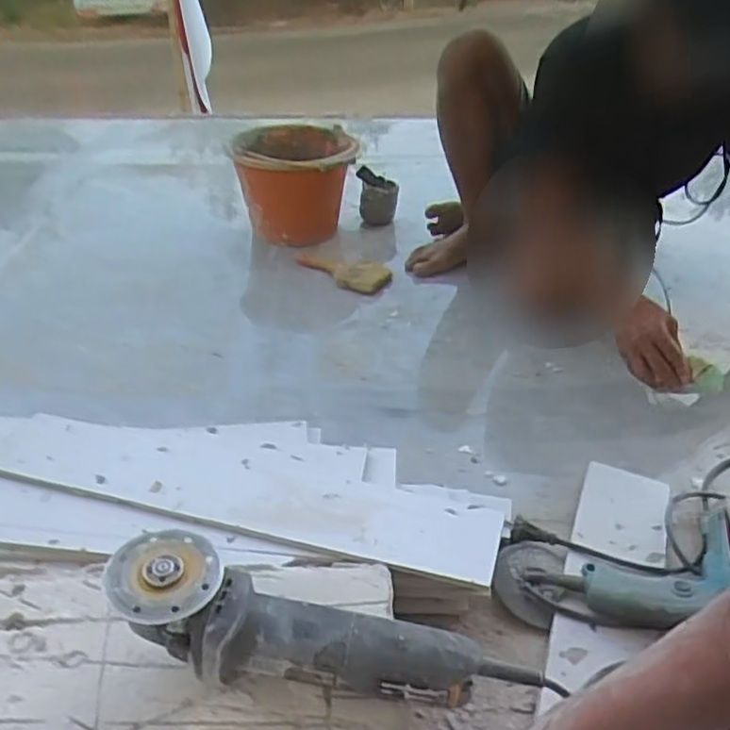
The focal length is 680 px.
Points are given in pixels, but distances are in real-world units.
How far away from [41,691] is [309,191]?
1055mm

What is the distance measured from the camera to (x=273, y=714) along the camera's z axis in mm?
517

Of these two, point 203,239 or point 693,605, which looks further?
point 203,239

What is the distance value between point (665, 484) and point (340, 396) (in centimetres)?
45.9

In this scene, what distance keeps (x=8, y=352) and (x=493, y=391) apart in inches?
30.47

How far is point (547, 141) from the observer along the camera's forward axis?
3.768ft

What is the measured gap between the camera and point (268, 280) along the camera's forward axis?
1.333 meters

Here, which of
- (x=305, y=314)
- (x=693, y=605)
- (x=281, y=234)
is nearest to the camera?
(x=693, y=605)

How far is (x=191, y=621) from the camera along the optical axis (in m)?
0.494

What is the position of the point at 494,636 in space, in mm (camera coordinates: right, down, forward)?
(131, 274, 686)

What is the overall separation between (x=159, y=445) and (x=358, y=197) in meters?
0.915

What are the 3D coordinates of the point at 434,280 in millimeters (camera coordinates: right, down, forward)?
(134, -164, 1316)

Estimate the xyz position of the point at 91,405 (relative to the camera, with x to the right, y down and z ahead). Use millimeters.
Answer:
(-410, 60, 1020)

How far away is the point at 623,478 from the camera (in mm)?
857

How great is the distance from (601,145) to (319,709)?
3.447ft

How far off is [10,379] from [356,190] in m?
0.834

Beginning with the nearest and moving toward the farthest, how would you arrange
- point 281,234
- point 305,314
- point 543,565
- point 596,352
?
point 543,565 < point 596,352 < point 305,314 < point 281,234

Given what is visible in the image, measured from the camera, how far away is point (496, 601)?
0.698 m

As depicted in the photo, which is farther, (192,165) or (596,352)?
(192,165)

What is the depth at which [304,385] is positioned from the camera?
1.038 m

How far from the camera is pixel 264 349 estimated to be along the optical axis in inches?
43.91

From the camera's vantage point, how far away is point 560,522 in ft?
2.649

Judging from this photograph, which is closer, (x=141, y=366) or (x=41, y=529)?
(x=41, y=529)
